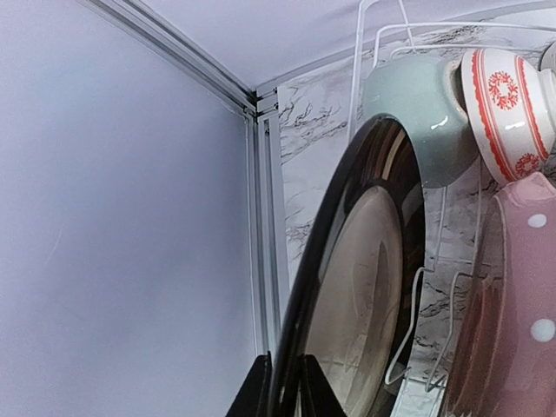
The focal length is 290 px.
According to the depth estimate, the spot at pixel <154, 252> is 27.2 cm from the camera.
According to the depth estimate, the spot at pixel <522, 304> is 6.4 cm from the camera.
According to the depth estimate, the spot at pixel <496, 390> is 5.9 cm from the camera.
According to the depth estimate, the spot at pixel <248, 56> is 36.7 cm from the camera.
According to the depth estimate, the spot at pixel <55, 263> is 18.1 cm from the camera.
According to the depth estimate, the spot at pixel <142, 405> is 21.3 cm from the camera.
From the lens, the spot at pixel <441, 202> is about 24.9 cm away.
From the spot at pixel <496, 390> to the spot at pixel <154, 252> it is 28.7 cm.
